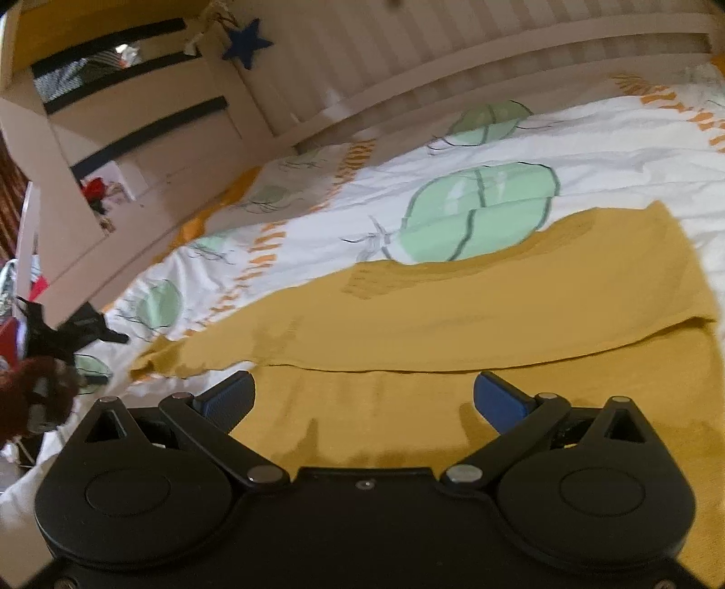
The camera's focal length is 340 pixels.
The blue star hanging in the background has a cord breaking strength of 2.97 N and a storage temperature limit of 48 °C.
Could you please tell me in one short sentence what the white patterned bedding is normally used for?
It is normally used to cover a bed and keep a sleeper comfortable.

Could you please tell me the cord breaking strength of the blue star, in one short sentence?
The blue star's cord breaking strength is 2.97 N.

camera to the dark blue felt star @ (247, 42) distance pls
Answer in inches. Format: JSON
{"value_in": 42}

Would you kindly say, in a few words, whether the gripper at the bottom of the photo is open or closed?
It is open.

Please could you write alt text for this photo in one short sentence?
A mustard-yellow piece of fabric lies across a bed with white patterned bedding, in front of a black gripper.

I need to know if the mustard-yellow knitted garment @ (499, 307) is closer than 17 inches to the camera. Format: JSON
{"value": true}

